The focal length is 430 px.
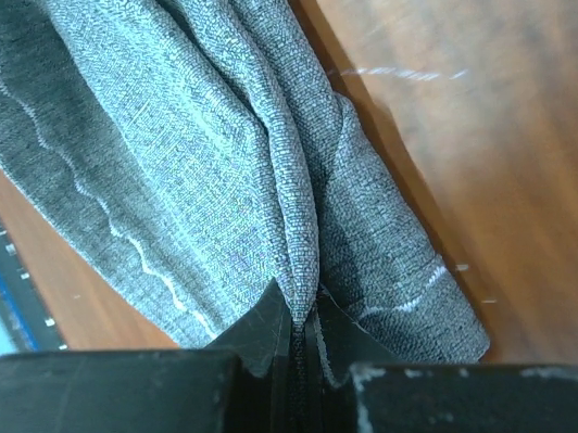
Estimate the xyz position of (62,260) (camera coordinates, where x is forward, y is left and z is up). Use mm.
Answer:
(291, 153, -30)

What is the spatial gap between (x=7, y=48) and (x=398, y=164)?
15.1 cm

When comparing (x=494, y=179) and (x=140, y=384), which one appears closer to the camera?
(x=140, y=384)

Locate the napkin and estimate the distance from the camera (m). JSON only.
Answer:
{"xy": [164, 102], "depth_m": 0.146}

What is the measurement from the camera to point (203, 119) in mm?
129

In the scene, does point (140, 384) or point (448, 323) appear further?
point (448, 323)

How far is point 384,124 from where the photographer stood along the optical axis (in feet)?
0.390

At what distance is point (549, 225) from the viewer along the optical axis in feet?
0.333

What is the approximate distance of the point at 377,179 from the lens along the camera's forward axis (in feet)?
0.376

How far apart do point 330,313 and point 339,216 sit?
0.089 feet

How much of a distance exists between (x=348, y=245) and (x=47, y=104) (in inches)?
5.28

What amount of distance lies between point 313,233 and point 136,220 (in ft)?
0.322

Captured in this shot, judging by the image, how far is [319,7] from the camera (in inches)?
4.68

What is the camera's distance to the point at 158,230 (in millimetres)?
177

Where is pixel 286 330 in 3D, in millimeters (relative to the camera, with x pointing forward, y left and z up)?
(92, 1, -25)

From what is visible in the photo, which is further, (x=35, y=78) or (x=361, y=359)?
(x=35, y=78)

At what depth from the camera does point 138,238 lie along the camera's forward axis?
0.595ft

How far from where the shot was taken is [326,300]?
0.368 feet
